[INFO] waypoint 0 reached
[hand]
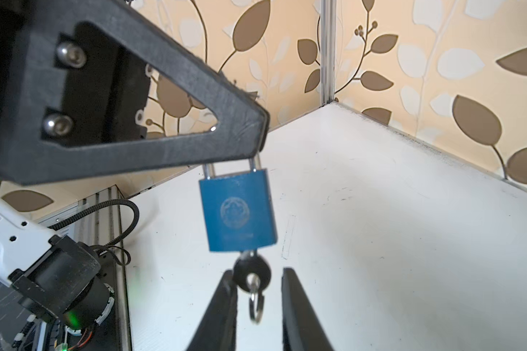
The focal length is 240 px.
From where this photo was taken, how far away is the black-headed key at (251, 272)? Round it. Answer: roughly 8cm
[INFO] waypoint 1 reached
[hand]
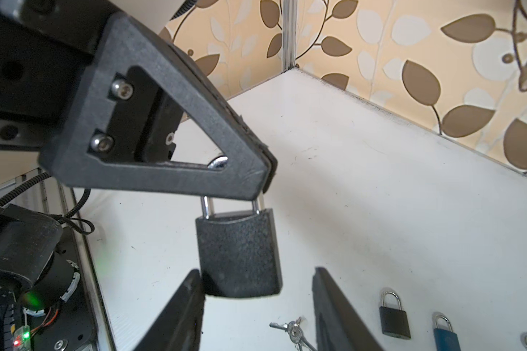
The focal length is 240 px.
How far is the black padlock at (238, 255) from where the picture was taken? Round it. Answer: roughly 9cm
